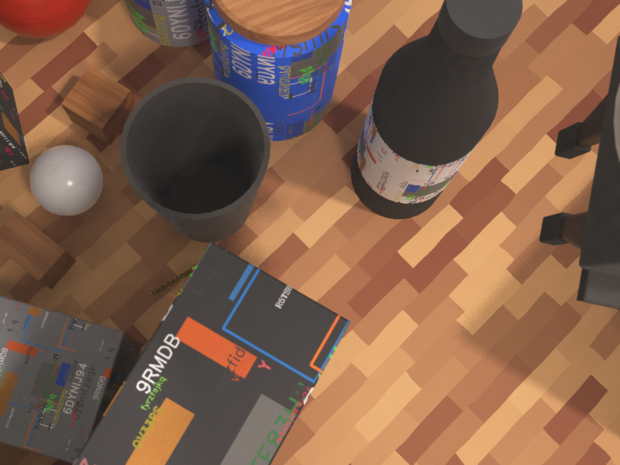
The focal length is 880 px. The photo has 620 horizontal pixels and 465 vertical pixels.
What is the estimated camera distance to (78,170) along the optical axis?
514mm

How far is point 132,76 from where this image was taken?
0.571 meters

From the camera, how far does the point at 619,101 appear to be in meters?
0.212

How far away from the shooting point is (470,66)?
0.363 m

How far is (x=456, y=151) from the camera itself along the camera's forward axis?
0.428m

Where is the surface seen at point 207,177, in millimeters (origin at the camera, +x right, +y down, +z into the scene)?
(-65, -35, 554)

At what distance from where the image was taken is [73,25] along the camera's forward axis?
555 mm

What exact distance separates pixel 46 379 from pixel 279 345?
0.184 meters

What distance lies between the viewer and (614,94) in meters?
0.261

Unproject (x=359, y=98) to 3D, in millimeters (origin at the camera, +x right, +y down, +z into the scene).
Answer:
(33, -88, 575)

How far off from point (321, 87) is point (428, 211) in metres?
0.116

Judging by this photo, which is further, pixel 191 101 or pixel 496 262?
pixel 496 262

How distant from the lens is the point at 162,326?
12.88 inches

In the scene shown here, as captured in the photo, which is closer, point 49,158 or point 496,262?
point 49,158

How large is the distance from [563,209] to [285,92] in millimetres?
205

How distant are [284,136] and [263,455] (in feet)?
0.899

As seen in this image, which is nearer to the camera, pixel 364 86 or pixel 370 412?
pixel 370 412
